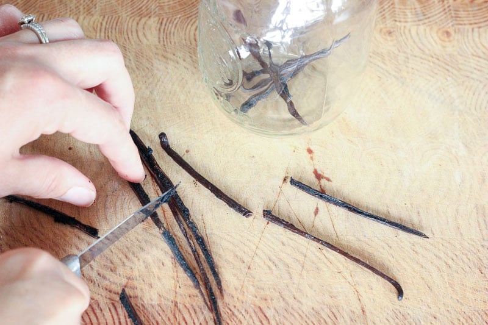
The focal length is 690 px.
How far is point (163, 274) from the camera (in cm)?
36.1
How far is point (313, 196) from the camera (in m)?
0.387
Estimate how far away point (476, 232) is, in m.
0.376
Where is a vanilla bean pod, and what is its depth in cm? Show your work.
Position in the image: (330, 246)
Opposite edges: (263, 211), (402, 289)
Apparent size = √((402 − 263)² + (289 − 211)²) = 159 px
Real size ≈ 8.6 cm
Depth = focal length × real size / apparent size = 690 × 8.6 / 159 = 37.3 cm
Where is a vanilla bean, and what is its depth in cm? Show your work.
Position in the image: (179, 219)
Opposite edges: (132, 130), (219, 322)
Apparent size = √((219 − 132)² + (322 − 130)²) = 211 px
Real size ≈ 11.6 cm
Depth = focal length × real size / apparent size = 690 × 11.6 / 211 = 37.9 cm
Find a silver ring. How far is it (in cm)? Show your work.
Position in the image: (33, 27)
Opposite edges: (22, 16), (49, 41)
Apparent size = √((49 − 22)² + (41 − 16)²) = 37 px
Real size ≈ 1.8 cm
Depth = focal length × real size / apparent size = 690 × 1.8 / 37 = 33.6 cm
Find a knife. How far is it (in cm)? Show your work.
Position in the image: (115, 234)
Opposite edges: (69, 267), (177, 185)
Apparent size = √((177 − 69)² + (267 − 185)²) = 136 px
Real size ≈ 7.0 cm
Depth = focal length × real size / apparent size = 690 × 7.0 / 136 = 35.5 cm
